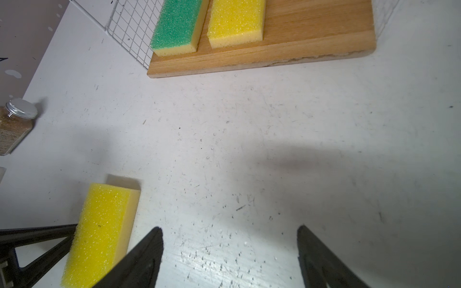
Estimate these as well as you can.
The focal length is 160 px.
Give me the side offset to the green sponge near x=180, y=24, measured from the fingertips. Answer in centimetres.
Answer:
For the green sponge near x=180, y=24: 6.7 centimetres to the left.
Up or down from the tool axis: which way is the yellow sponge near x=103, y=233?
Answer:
In the tool frame, the vertical direction toward the yellow sponge near x=103, y=233 is down.
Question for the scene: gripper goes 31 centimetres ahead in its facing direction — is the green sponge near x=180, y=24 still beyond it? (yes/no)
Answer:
no
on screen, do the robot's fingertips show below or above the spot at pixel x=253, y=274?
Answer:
In the image, the robot's fingertips are above the spot at pixel x=253, y=274.
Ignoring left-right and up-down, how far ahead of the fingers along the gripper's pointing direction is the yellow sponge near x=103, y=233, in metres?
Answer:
It's 0.068 metres.
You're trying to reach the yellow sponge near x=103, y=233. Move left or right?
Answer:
Going by the photo, left.
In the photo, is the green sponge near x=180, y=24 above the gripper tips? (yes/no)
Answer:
Yes.
